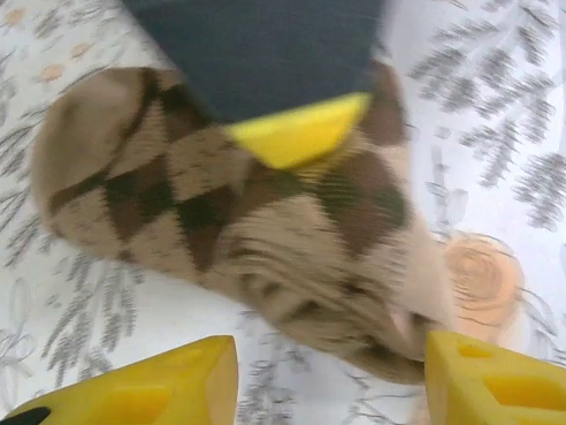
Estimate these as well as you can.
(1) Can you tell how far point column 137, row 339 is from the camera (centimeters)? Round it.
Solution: 16 cm.
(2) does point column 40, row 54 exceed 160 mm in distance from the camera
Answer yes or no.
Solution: Yes.
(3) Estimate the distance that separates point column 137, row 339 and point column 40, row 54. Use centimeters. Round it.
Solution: 18 cm.
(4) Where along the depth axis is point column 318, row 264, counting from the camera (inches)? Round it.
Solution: 4 in.
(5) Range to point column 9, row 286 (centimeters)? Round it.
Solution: 19 cm.
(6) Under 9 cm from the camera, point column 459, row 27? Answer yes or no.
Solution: No.
